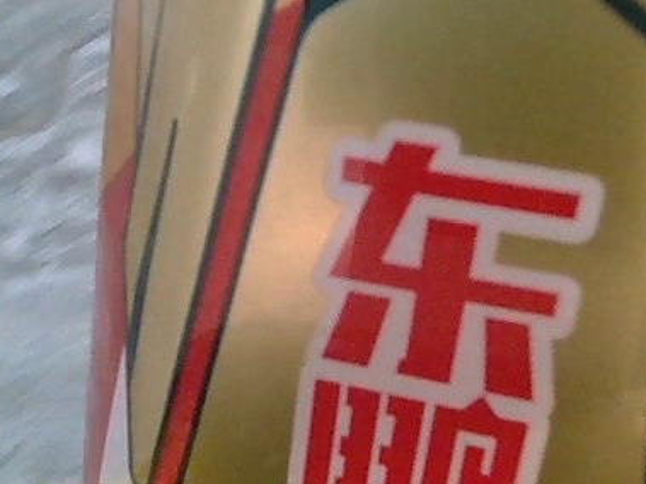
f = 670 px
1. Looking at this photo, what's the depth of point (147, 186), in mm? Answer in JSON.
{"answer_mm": 62}
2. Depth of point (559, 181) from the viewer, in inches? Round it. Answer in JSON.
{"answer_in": 2}
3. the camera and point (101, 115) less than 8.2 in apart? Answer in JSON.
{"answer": false}
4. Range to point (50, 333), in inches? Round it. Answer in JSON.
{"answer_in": 12}
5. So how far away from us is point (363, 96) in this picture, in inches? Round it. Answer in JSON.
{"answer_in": 2}
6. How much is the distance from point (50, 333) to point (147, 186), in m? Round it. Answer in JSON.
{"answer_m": 0.26}
